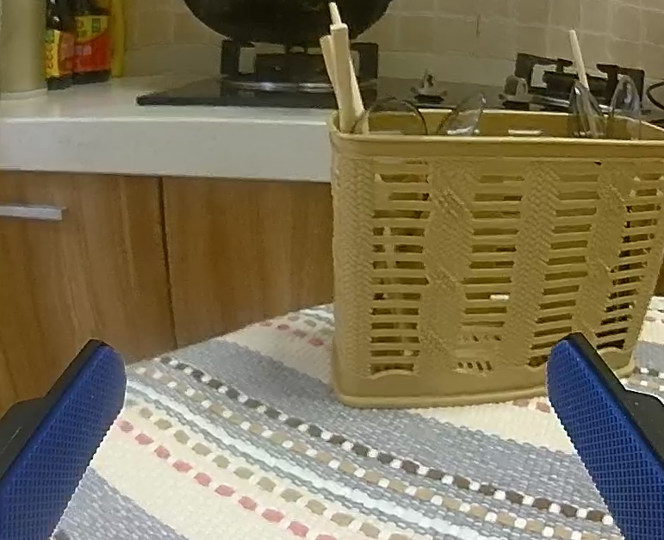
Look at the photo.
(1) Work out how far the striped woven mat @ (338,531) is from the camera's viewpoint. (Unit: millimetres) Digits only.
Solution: 204
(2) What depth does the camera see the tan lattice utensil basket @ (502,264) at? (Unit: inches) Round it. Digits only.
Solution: 10
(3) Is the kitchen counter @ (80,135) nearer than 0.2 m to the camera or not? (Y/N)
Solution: N
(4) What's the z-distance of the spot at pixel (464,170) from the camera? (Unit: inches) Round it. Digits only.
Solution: 9
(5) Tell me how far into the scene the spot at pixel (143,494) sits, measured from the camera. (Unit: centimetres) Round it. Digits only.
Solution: 22
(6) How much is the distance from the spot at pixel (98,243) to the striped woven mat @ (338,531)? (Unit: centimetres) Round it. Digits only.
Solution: 39
